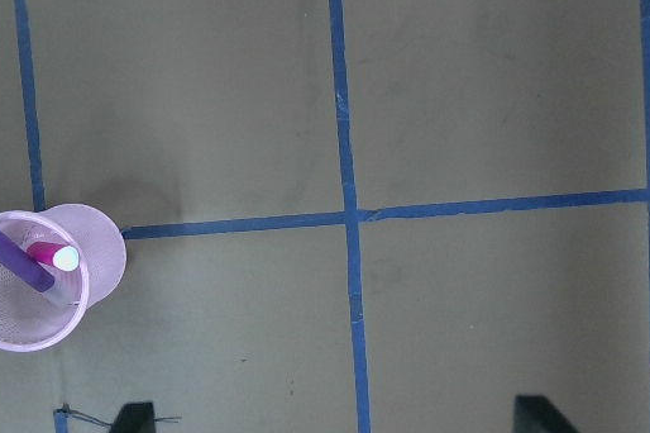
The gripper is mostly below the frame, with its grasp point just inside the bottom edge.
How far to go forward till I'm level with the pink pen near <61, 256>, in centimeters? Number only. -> 20.4
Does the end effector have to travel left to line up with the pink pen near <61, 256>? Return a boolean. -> True
